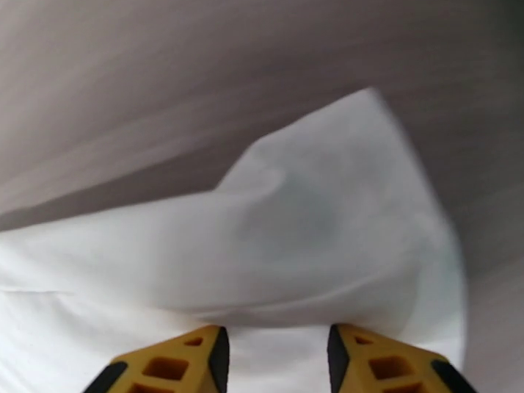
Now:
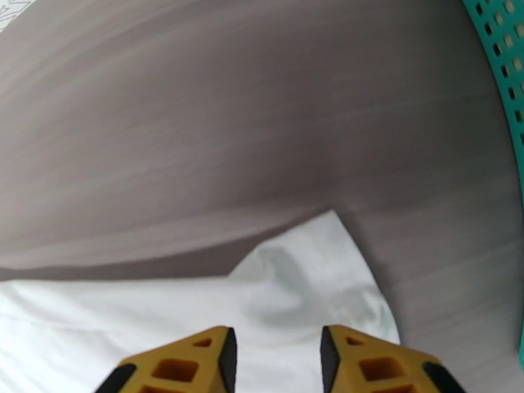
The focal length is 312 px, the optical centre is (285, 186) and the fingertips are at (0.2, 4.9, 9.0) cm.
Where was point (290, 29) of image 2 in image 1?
out of view
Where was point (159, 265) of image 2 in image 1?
[120, 187]
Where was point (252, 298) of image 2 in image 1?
[248, 223]
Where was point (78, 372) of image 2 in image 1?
[38, 348]
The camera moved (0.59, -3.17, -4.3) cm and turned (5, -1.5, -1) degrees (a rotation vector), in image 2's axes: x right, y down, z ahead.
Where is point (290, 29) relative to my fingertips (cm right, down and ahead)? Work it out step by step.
In image 1: out of view, so can't triangulate
Depth ≈ 12.9 cm
Right of the camera ≈ 0.2 cm
Down from the camera ≈ -7.2 cm
From the fingertips = (right, down, depth) − fingertips = (0.2, -7.2, 12.9) − (0.2, 4.9, 9.0) = (0.0, -12.1, 3.9) cm
Between the fingers? no
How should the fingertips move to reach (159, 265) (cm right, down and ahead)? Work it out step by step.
In image 1: (120, 187)
Lens distortion: too large to triangulate
Depth ≈ 13.8 cm
Right of the camera ≈ -6.1 cm
Down from the camera ≈ 3.8 cm
From the fingertips = (right, down, depth) − fingertips = (-6.1, 3.8, 13.8) − (0.2, 4.9, 9.0) = (-6.3, -1.1, 4.8) cm
Between the fingers? no
